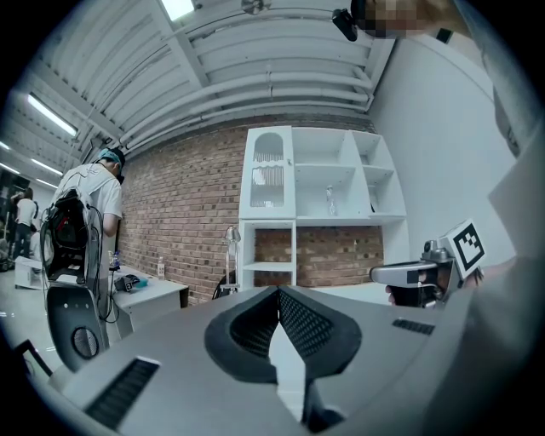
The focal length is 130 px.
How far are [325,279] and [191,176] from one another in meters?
1.498

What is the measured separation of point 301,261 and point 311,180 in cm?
56.9

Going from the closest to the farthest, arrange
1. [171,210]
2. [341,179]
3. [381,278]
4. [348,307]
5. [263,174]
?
[348,307] < [381,278] < [263,174] < [341,179] < [171,210]

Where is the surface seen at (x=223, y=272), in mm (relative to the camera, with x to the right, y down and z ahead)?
(-379, 406, 906)

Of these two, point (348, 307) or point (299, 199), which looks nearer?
point (348, 307)

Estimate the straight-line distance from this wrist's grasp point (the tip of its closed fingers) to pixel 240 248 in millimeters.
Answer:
552

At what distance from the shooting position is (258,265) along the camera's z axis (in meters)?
0.702

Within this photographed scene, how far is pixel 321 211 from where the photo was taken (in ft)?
2.822

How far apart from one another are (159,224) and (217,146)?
100.5 cm

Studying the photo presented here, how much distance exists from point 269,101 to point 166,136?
1.506 m

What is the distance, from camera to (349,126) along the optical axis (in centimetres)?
106.2

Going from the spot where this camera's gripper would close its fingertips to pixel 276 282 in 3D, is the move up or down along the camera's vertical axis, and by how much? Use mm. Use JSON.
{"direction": "down", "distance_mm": 398}

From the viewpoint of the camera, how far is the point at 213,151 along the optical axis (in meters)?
1.156

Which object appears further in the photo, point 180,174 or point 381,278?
point 180,174

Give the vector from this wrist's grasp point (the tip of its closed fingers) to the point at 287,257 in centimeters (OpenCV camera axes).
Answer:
(9.4, 22.1, 77.9)

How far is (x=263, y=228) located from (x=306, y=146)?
70.1 centimetres

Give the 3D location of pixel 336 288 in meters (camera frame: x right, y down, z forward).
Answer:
(0.426, 0.464, 0.748)

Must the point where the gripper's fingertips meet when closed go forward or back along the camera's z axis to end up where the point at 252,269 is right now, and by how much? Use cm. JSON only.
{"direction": "forward", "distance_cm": 49.1}

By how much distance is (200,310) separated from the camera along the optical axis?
0.068 m

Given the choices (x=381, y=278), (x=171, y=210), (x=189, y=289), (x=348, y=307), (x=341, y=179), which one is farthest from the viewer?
(x=171, y=210)

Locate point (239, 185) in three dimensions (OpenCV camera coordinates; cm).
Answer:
(-28.0, -28.5, 103.7)

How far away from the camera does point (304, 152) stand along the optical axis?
0.953 meters

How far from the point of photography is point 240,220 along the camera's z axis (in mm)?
658

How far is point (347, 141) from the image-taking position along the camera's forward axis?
2.403 ft

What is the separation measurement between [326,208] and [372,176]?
39.1cm

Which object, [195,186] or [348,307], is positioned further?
[195,186]

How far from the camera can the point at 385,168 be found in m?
0.625
